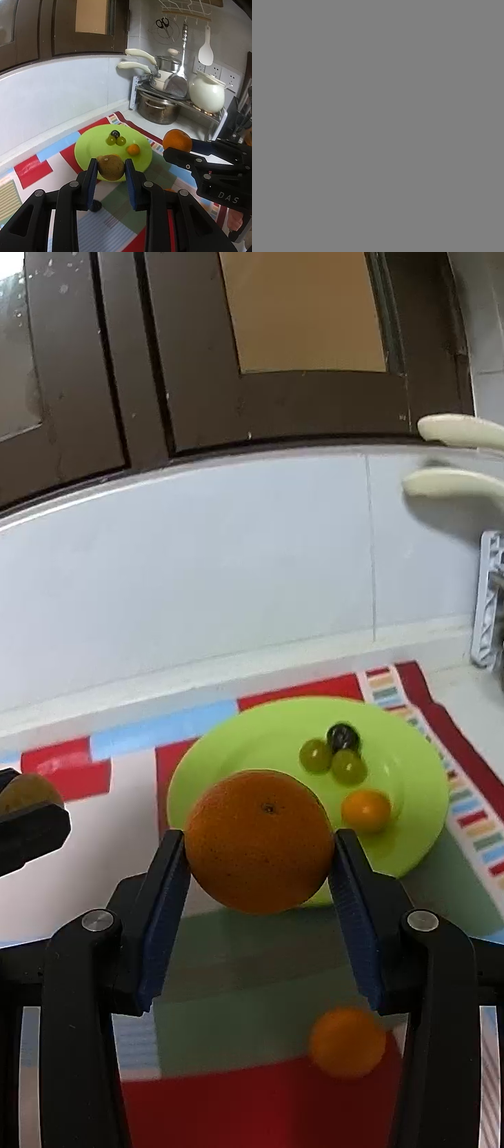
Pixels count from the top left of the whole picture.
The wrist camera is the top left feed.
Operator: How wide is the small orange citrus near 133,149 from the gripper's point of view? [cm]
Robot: approx. 3.5 centimetres
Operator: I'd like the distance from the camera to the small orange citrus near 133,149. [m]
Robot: approx. 0.323 metres
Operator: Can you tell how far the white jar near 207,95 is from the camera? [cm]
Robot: approx. 28.6 centimetres
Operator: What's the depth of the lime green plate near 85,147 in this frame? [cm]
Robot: approx. 34.0 centimetres
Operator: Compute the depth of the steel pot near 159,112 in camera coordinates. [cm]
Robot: approx. 44.4 centimetres
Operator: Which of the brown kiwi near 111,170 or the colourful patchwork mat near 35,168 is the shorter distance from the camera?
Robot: the brown kiwi
